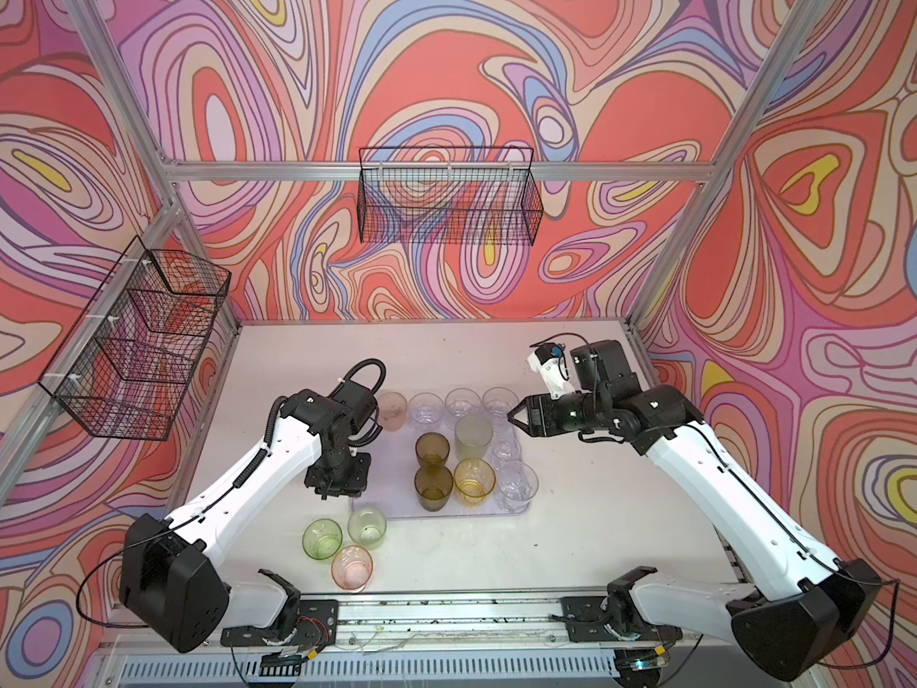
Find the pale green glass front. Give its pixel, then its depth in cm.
(474, 433), 87.5 cm
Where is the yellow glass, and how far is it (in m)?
(474, 480), 0.906 m
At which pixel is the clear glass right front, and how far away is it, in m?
(517, 484), 0.922 m
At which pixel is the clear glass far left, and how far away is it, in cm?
(461, 402), 99.9 cm
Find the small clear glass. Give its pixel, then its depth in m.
(506, 450), 0.931 m
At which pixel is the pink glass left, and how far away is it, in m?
(352, 568), 0.810 m
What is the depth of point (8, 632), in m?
0.572
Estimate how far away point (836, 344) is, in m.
0.663
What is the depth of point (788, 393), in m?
0.748
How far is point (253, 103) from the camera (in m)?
0.830
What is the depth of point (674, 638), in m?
0.732
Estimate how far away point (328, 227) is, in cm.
104.1
